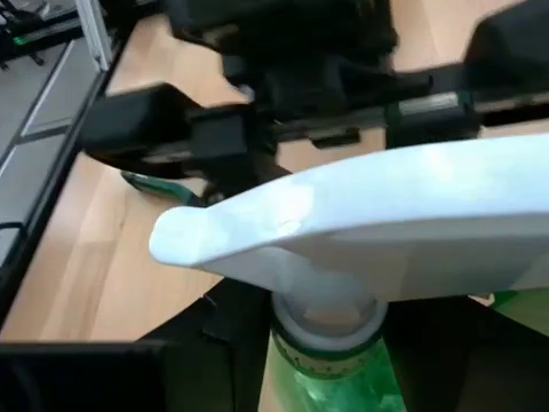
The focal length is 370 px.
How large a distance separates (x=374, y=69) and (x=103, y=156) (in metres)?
0.108

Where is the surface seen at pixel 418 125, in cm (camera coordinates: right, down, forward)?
(4.9, -2.7, 12.4)

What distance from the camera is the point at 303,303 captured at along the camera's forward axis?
0.245 ft

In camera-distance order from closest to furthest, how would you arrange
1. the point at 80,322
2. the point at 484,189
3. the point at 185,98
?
the point at 484,189 → the point at 185,98 → the point at 80,322

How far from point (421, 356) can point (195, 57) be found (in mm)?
427

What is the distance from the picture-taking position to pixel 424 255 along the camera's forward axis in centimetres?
6.0

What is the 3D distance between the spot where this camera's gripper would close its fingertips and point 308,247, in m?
0.050

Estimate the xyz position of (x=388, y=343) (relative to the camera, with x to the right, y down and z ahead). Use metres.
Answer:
(0.029, 0.035, 0.093)

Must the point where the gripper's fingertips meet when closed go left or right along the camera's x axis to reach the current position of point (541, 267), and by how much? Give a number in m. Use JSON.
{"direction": "right", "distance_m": 0.029}

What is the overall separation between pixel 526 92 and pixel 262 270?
4.12 inches

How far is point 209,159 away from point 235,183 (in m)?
0.013

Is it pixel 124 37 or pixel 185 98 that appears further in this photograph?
pixel 124 37

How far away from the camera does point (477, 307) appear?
0.069 metres

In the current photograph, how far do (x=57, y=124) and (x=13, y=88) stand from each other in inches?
29.69

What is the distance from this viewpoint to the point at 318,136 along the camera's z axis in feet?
0.491

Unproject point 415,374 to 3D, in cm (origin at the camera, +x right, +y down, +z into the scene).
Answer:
(3.0, 3.6, 7.8)

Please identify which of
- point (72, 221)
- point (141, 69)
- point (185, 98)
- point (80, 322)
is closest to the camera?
point (185, 98)

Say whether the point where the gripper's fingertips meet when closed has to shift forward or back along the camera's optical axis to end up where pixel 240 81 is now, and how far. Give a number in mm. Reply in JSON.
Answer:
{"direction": "forward", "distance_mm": 27}

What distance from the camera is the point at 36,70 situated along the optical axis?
2.528 meters

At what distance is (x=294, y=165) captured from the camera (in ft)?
0.967

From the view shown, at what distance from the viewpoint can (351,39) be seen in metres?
0.118

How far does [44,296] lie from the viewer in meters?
0.307

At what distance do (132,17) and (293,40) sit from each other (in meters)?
0.507

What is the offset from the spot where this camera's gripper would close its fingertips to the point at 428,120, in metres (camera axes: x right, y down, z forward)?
(0.036, -0.047, 0.014)

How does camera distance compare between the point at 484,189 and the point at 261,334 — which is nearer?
the point at 484,189

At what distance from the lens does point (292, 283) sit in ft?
0.230

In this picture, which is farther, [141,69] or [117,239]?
[141,69]
